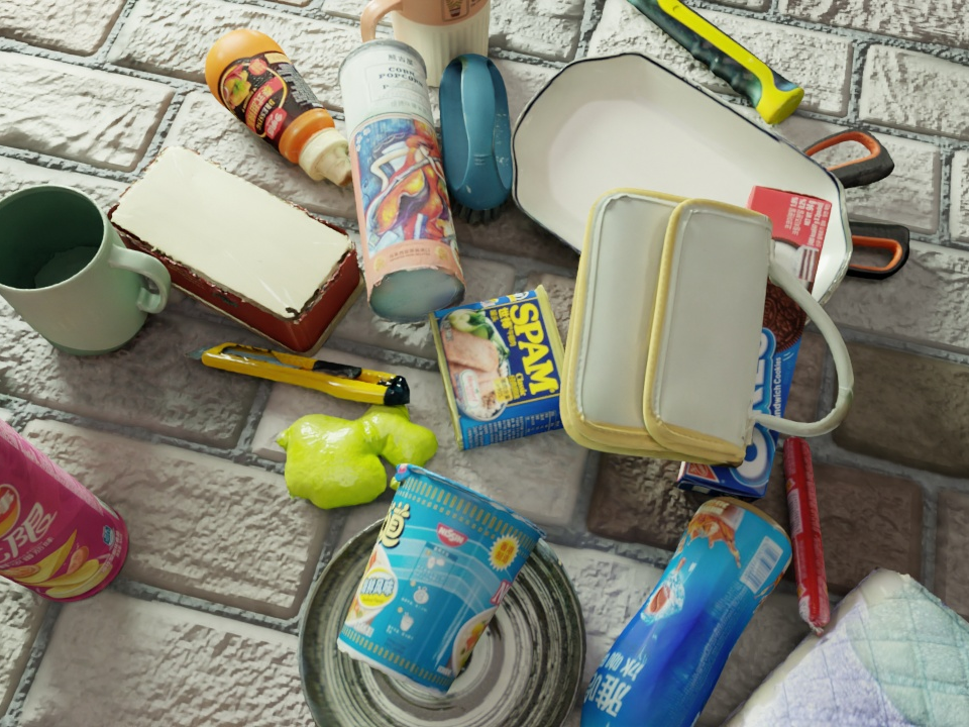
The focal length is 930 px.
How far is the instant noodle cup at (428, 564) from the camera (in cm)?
54.3
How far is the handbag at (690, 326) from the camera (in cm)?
57.4
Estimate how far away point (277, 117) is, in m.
0.69
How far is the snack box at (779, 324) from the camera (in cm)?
62.5
